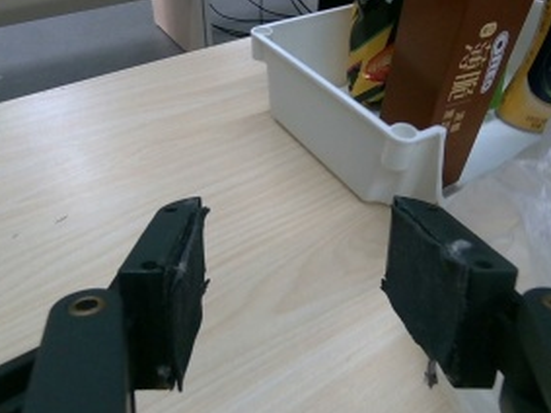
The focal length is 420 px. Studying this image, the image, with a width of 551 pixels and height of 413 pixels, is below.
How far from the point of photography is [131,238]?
0.986ft

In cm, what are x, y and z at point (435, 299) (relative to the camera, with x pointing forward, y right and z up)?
(8.4, 3.1, -1.8)

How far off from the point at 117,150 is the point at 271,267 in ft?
0.61

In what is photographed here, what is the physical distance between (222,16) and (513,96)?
1.96m

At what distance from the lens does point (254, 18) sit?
2.07 metres

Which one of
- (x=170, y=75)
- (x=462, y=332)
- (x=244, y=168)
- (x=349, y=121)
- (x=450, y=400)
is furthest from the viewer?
(x=170, y=75)

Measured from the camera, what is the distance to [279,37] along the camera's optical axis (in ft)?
1.25

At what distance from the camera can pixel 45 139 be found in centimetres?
38.0

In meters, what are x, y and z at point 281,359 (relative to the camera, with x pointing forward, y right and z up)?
(0.241, 0.003, -0.087)

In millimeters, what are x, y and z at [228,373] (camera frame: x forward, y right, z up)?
(235, -26, -92)

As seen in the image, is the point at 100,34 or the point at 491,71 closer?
the point at 491,71

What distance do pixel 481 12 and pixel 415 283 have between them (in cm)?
21.0

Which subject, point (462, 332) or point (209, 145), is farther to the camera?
point (209, 145)

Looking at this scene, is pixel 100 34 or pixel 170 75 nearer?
pixel 170 75

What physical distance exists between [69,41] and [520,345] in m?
2.28

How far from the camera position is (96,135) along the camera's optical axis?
387 millimetres

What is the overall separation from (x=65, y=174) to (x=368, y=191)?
24.7cm

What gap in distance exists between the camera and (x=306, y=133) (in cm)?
35.9

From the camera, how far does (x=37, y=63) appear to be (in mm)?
1799

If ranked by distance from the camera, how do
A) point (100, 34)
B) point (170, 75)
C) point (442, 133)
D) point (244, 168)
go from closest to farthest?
point (442, 133)
point (244, 168)
point (170, 75)
point (100, 34)

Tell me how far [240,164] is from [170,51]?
1.73 metres

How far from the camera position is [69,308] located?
6.8cm

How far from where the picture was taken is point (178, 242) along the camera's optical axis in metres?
0.08
